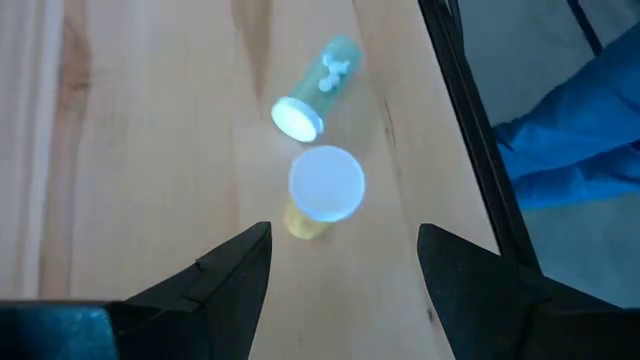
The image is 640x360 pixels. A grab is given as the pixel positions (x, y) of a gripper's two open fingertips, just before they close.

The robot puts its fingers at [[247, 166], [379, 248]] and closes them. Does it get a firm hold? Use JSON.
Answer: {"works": true}

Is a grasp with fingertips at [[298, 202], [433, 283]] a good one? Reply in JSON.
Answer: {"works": false, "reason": "finger_hits_object"}

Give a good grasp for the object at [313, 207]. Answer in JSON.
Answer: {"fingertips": [[267, 176], [363, 229]]}

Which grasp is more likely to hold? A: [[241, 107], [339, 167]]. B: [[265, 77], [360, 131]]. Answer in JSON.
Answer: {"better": "B", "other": "slips"}

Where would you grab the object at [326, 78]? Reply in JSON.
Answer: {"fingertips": [[296, 64], [357, 102]]}

